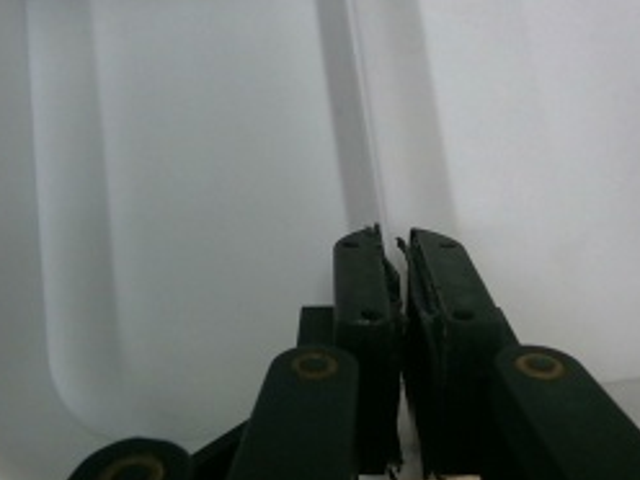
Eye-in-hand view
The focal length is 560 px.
- What is the depth value of point column 512, row 254? In inches, please.
- Approximately 6.6 inches.
- distance point column 308, row 476 and point column 101, row 73
In inches, please.
- 6.8 inches or so.
- Say the depth of point column 101, row 73. In inches, please.
- Around 7.5 inches.
- how much behind point column 308, row 476 is point column 130, row 398
In inches, please.
- Point column 130, row 398 is farther by 4.8 inches.
